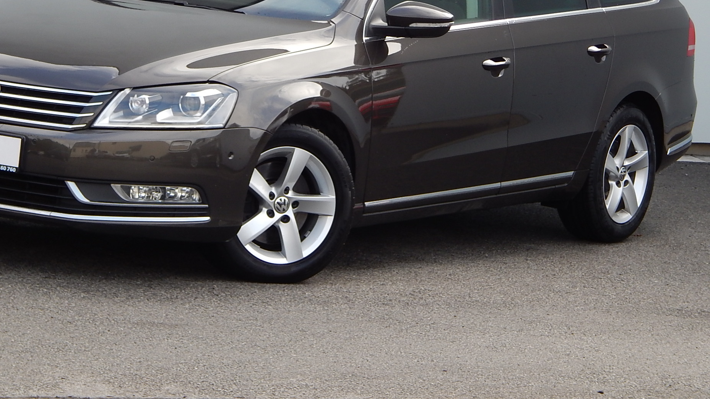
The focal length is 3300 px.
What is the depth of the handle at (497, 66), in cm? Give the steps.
Edge pixels: (481, 64), (510, 64)
Physical span ≈ 11.9 cm
Span in the image = 510 - 481 = 29 px
Depth = focal length * physical span / span in the image = 3300 * 11.9 / 29 = 1354.1 cm
